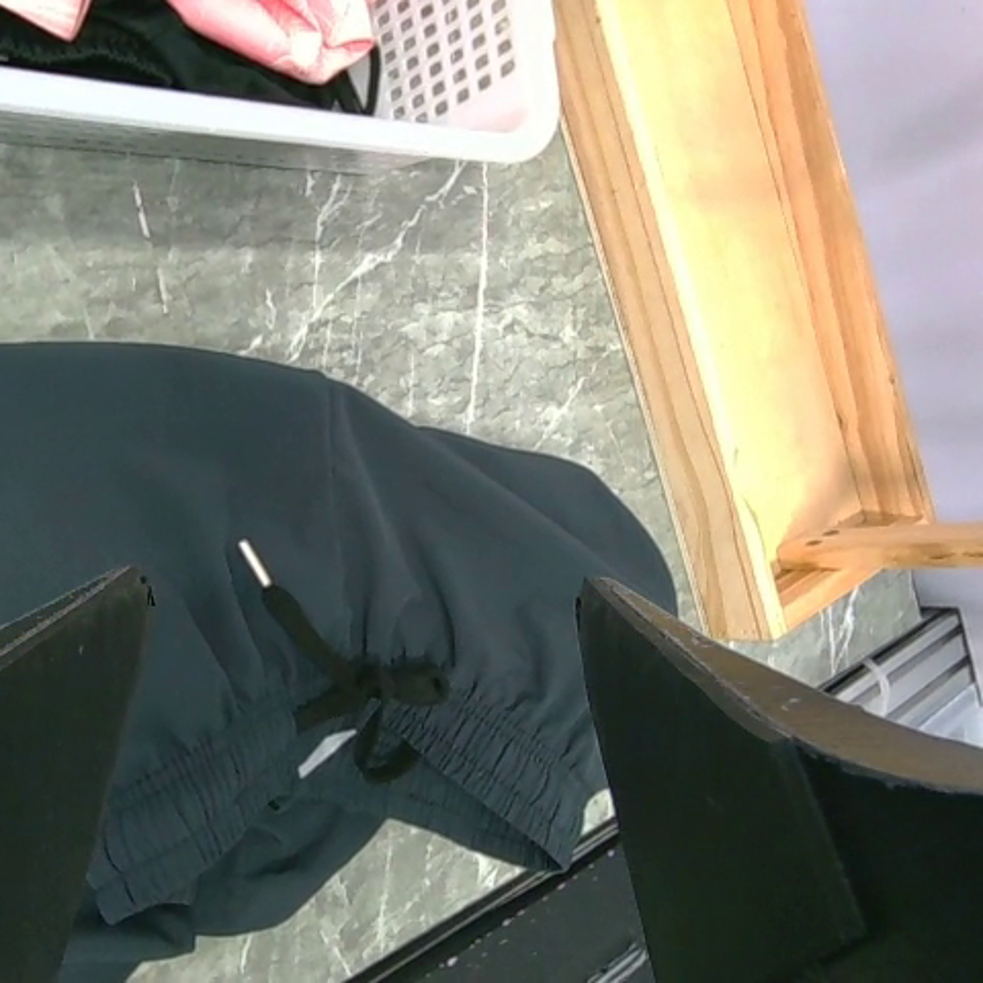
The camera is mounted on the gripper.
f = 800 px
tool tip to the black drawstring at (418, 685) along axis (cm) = 7.6
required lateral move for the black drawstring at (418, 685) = right
